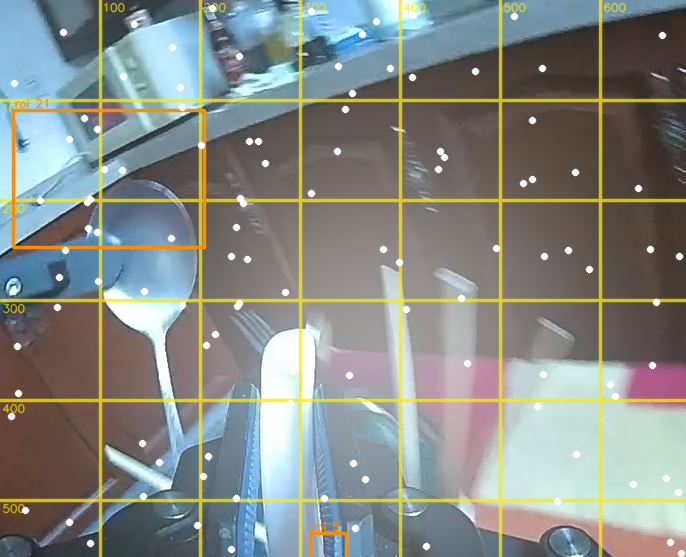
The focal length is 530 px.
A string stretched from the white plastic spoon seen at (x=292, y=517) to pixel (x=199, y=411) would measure 54.8 inches.
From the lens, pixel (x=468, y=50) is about 24.9 inches away.
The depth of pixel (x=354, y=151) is 33.5 inches.
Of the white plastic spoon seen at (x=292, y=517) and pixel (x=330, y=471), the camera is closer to pixel (x=330, y=471).
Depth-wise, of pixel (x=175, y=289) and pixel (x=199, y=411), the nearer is pixel (x=175, y=289).
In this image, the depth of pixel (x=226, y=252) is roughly 47.6 inches.
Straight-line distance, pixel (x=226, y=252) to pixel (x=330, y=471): 45.4 inches.
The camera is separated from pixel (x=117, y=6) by 51.3 inches.
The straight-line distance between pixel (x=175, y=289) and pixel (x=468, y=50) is 23.2 inches.
